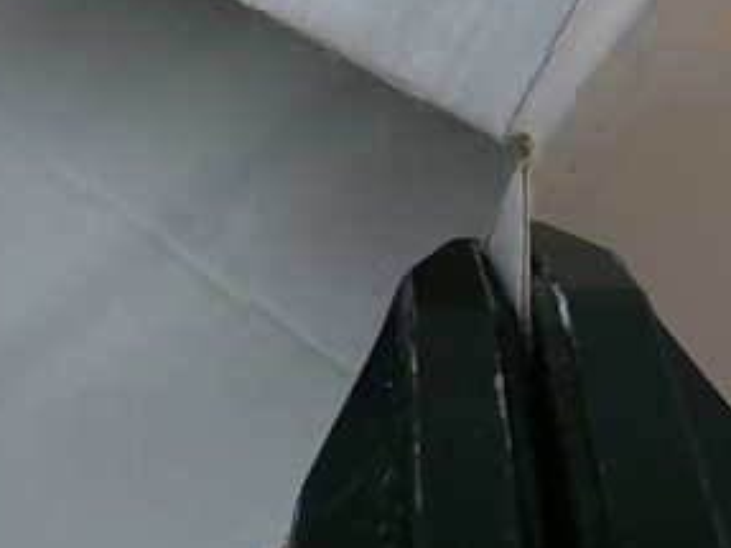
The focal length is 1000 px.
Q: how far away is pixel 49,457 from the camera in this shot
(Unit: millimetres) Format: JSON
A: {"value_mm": 154}
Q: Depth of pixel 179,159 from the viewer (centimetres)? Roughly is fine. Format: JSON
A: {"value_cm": 18}
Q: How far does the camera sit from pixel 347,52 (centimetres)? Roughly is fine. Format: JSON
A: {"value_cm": 8}
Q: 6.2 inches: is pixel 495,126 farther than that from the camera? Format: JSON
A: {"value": false}
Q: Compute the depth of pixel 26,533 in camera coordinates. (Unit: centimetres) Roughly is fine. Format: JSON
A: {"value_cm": 15}
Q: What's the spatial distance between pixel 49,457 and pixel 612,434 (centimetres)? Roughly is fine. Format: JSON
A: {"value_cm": 11}
